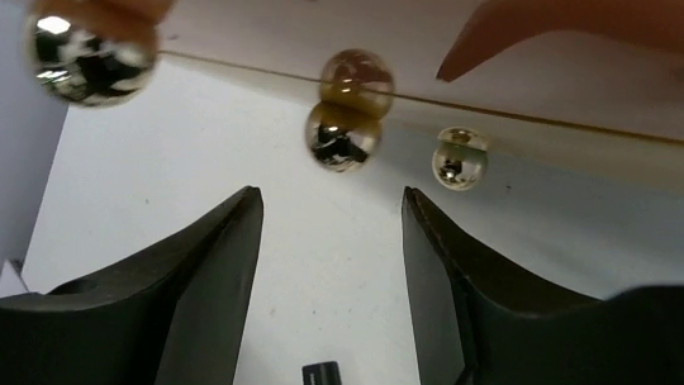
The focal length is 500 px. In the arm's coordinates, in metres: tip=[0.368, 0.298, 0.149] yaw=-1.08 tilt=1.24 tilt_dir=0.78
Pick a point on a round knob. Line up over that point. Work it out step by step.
Round knob: at (343, 138)
Going straight down, the gripper lands at: (508, 230)
Offset right in the picture: about 0.013 m, ignoring height (the point only appears left of the landing spot because of the viewpoint)
Offset up in the picture: about 0.016 m
Picture right, in the arm's axes = (cos(yaw), sin(yaw)) = (cos(-1.08), sin(-1.08)) = (0.471, -0.882)
Picture up, in the arm's axes = (-sin(yaw), cos(yaw)) = (0.882, 0.471)
Move = offset right * picture right + offset up * picture up = 0.013 * (0.471, -0.882) + 0.016 * (0.882, 0.471) = (0.020, -0.004) m
Goal = tip + move = (0.368, 0.298) + (0.020, -0.004) = (0.388, 0.294) m
Distance to move = sqrt(0.020^2 + (-0.004)^2) = 0.02040 m
Lined up before moving (within 0.02 m)? 0.02040 >= 0.02, so no
